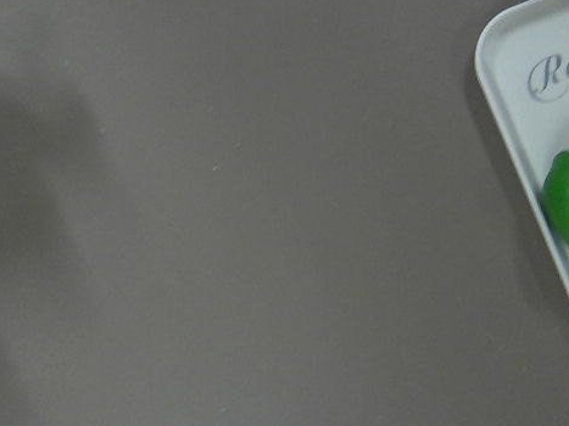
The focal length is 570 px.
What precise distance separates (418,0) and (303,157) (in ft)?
0.407

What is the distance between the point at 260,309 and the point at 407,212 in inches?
4.45

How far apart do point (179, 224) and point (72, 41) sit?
0.461 feet

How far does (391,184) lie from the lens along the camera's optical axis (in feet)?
1.173

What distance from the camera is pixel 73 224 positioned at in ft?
1.245

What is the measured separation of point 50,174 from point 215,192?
0.362ft

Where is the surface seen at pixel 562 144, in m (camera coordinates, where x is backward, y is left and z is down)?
(-0.345, -0.173, -0.043)

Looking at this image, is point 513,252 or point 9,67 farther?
point 9,67

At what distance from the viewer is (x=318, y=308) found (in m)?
0.363

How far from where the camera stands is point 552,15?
34.6 cm

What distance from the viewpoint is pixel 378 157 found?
0.359 meters

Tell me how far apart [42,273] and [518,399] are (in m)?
0.317

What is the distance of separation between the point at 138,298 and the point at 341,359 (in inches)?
5.41

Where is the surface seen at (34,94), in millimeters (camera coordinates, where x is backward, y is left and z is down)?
(-382, 165, -79)

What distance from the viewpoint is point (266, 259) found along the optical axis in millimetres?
366

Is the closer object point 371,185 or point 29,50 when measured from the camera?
point 371,185

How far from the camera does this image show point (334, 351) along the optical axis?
36.2cm

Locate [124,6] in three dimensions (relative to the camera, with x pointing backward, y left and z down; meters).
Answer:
(-0.375, 0.105, -0.136)

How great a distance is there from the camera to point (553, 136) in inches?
13.62

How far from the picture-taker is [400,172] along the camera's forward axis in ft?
1.171
